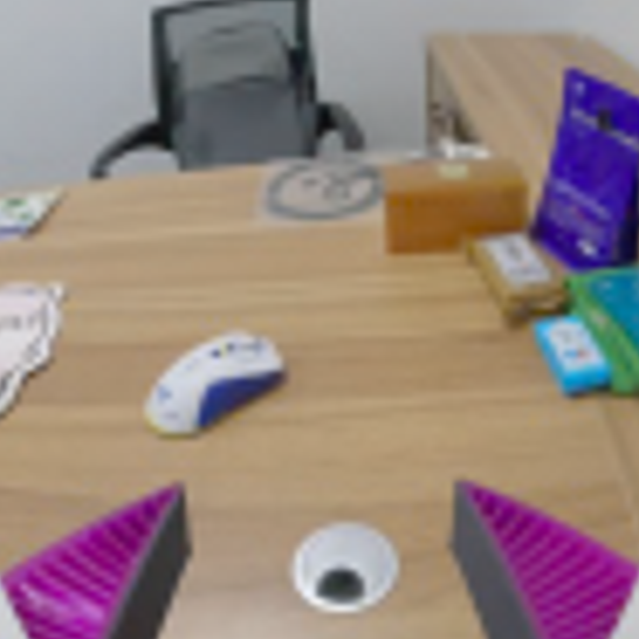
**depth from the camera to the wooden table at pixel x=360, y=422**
0.463 metres

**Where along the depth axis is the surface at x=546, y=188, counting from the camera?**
0.600 metres

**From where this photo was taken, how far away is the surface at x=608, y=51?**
1.235 metres

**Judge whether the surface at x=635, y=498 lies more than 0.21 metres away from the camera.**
Yep

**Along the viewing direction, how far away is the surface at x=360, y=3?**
1.633 metres

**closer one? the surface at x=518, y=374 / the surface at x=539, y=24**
The surface at x=518, y=374

